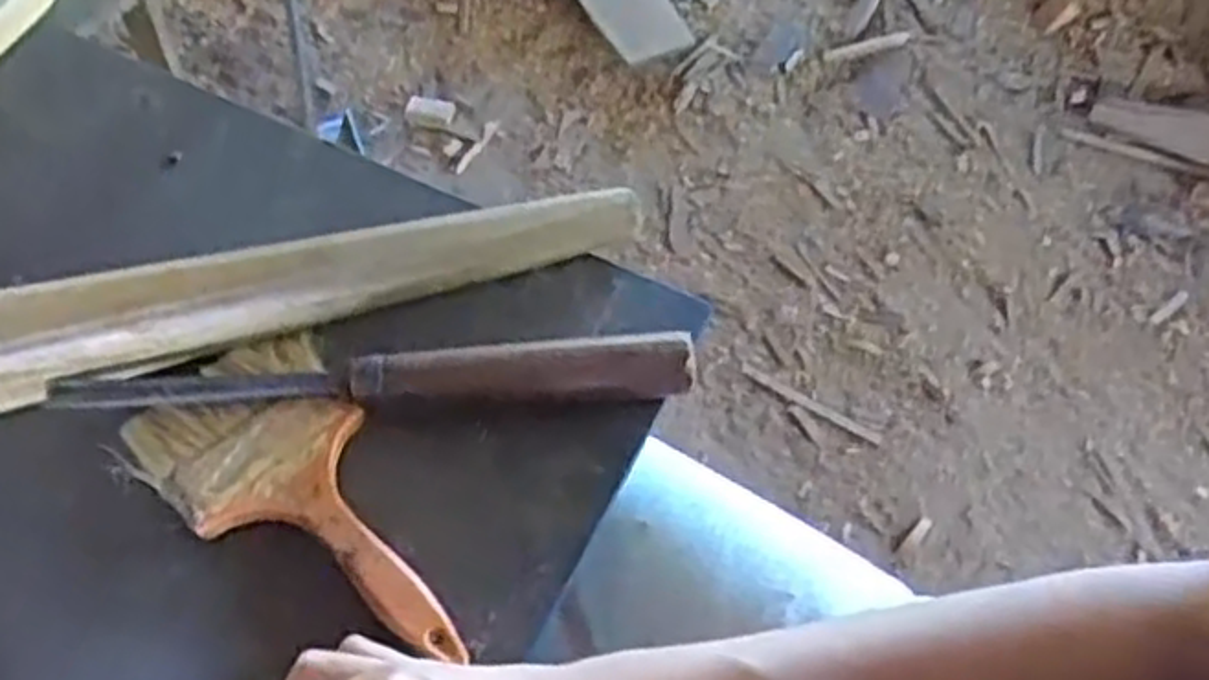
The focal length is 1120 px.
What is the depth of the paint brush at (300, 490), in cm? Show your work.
Opposite edges: (250, 343), (460, 664)
Real size parallel to the image plane ≈ 17.1 cm
Size in the image = √((460 - 250)² + (664 - 343)²) = 384 px
Depth = focal length × real size / size in the image = 1120 × 17.1 / 384 = 49.9 cm
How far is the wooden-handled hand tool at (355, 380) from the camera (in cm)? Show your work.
Opposite edges: (44, 405), (695, 356)
Real size parallel to the image plane ≈ 30.4 cm
Size in the image = √((695 - 44)² + (405 - 356)²) = 653 px
Depth = focal length × real size / size in the image = 1120 × 30.4 / 653 = 52.1 cm
